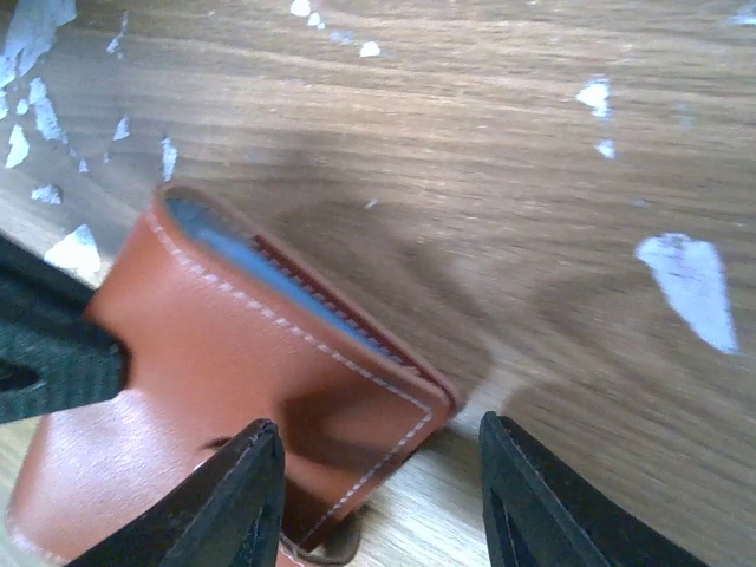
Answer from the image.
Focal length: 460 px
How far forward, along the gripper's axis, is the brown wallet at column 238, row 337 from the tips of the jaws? 0.7cm
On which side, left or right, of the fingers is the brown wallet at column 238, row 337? left
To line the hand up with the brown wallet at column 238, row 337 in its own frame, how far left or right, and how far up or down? left by 2.9cm; up by 2.2cm
